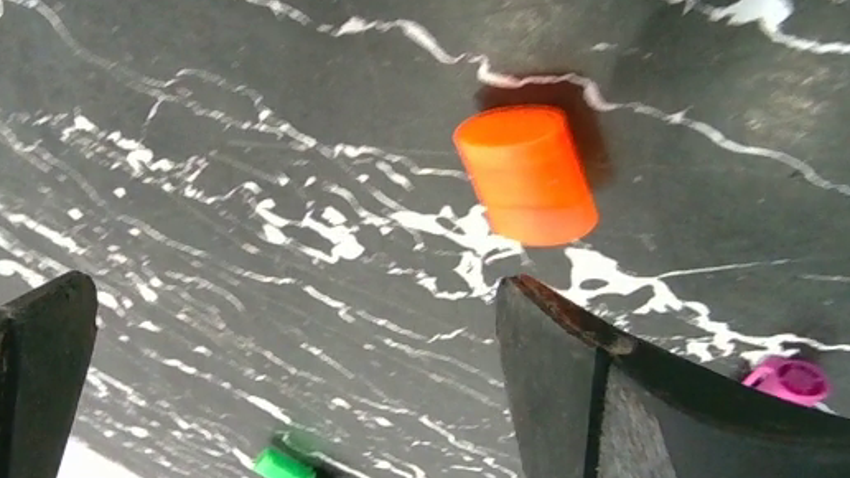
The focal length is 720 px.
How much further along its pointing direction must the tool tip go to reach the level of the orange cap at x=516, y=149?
roughly 1.2in
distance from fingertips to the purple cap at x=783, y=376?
roughly 5.2in
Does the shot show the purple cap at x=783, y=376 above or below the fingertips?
below
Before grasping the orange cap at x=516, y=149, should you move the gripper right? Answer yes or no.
yes
